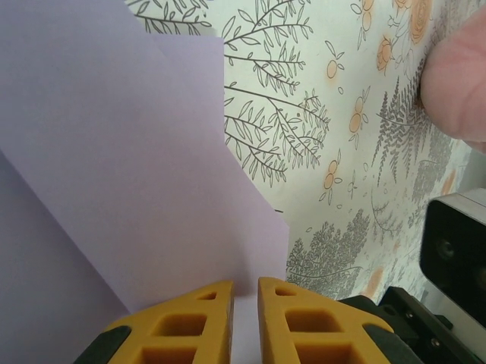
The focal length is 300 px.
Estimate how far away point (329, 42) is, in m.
0.130
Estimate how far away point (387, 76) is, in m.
0.183
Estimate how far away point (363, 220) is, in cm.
22.2
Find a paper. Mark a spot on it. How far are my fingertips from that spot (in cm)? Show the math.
Where the fingertips would meet: pixel (245, 293), depth ≈ 9.3 cm
Paper: pixel (105, 136), depth ≈ 6.6 cm
Ahead = object depth - fingertip depth = 6.6 - 9.3 = -2.7 cm
Right of the fingertips ≈ -3.2 cm
Down from the fingertips ≈ -4.5 cm
Total distance = √(ahead² + right² + down²) = √((-2.7)² + (-3.2)² + (-4.5)²) = 6.1 cm
